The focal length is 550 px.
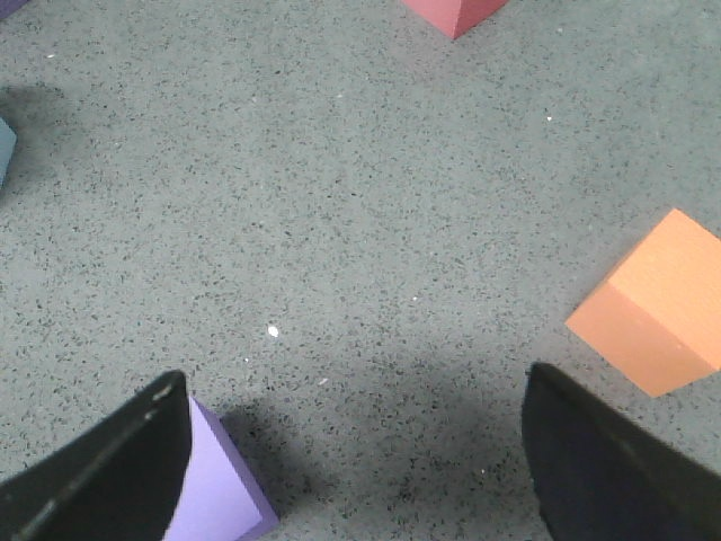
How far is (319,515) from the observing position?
0.274m

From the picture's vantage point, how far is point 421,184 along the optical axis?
1.177 ft

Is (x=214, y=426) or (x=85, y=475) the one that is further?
(x=214, y=426)

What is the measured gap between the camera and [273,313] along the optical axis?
12.53 inches

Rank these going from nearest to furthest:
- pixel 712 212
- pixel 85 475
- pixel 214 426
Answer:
pixel 85 475
pixel 214 426
pixel 712 212

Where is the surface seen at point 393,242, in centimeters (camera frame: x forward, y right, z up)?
(34.0, 2.3, 0.9)

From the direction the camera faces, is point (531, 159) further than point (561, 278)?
Yes

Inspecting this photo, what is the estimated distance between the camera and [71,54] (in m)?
0.398

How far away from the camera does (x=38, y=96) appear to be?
380mm

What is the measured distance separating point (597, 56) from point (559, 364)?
23.9 cm

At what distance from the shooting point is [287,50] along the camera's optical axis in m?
0.406

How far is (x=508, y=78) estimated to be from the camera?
0.400m

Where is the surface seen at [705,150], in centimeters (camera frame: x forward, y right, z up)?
(37.7, 23.5, 7.2)

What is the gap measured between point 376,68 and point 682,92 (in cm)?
21.8

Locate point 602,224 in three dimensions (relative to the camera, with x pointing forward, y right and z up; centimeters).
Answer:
(35.0, 15.4, 2.0)

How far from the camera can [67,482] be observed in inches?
2.93

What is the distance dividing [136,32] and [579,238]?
341mm

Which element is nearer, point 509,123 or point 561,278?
point 561,278

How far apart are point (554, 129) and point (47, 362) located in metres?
0.344

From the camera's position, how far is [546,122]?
384mm

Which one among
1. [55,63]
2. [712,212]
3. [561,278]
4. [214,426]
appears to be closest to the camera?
[214,426]

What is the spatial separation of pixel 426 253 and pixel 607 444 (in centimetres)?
25.6
